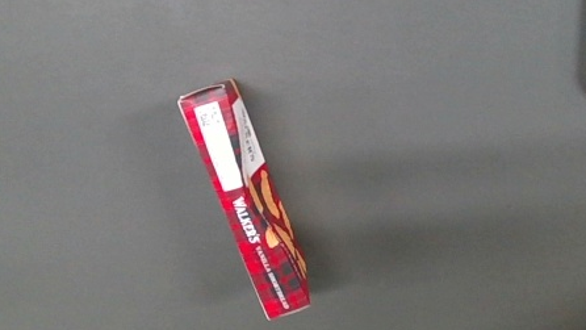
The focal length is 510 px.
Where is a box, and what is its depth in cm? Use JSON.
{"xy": [214, 113], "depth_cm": 41.2}
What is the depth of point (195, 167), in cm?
53.5
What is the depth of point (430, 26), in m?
0.494
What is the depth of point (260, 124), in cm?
52.2
